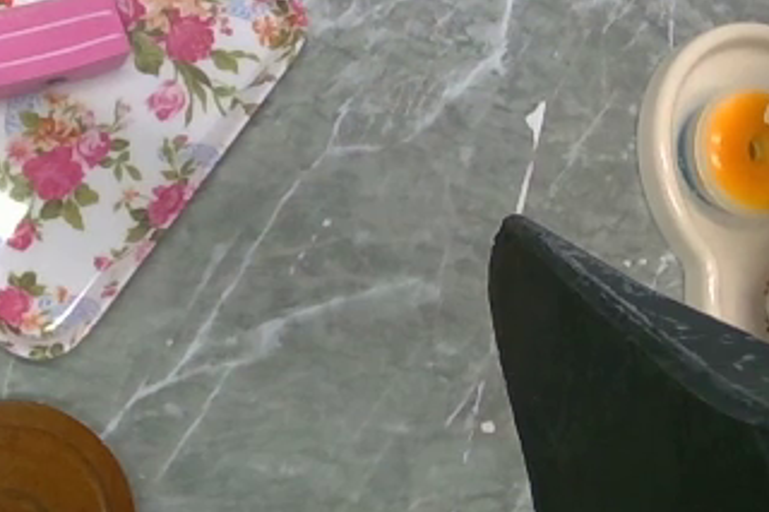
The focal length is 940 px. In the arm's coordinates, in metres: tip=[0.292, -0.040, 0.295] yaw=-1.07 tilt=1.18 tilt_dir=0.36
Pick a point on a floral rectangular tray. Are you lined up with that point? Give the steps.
Floral rectangular tray: at (186, 30)
Where the gripper would land if lowered straight down: (30, 326)
Gap right in the image ≈ 0.063 m
Gap up in the image ≈ 0.142 m
Image right, in the arm's axes = (cos(yaw), sin(yaw)) = (cos(-1.07), sin(-1.07)) = (0.480, -0.877)
Image up, in the arm's axes = (-sin(yaw), cos(yaw)) = (0.877, 0.480)
Move = gap right · image right + gap up · image up = 0.063 · (0.480, -0.877) + 0.142 · (0.877, 0.480) = (0.155, 0.013) m
Goal = tip + move = (0.292, -0.040) + (0.155, 0.013) = (0.447, -0.027) m
Distance to move = √(0.155² + 0.013²) = 0.156 m
Lined up (within 0.02 m)? 0.156 ≥ 0.02, so no
